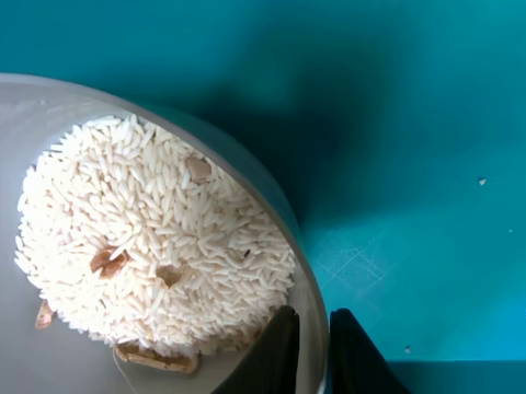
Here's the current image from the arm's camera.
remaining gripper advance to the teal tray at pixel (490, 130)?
3.4 cm.
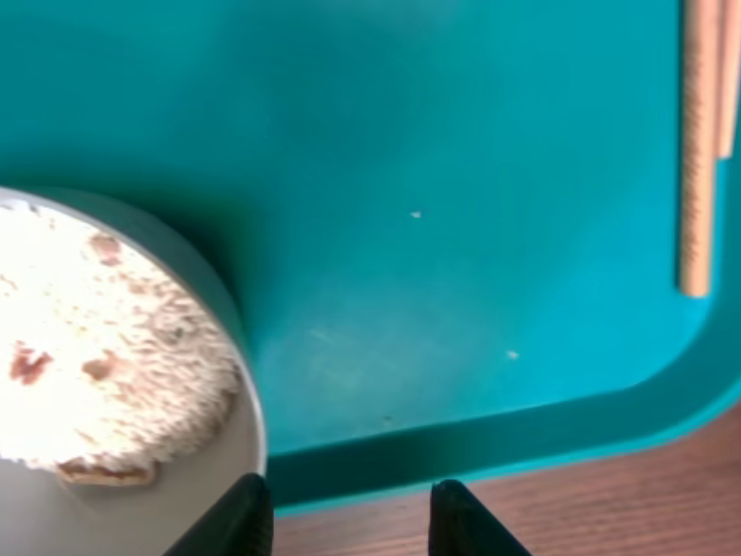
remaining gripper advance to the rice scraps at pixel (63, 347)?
6.0 cm.
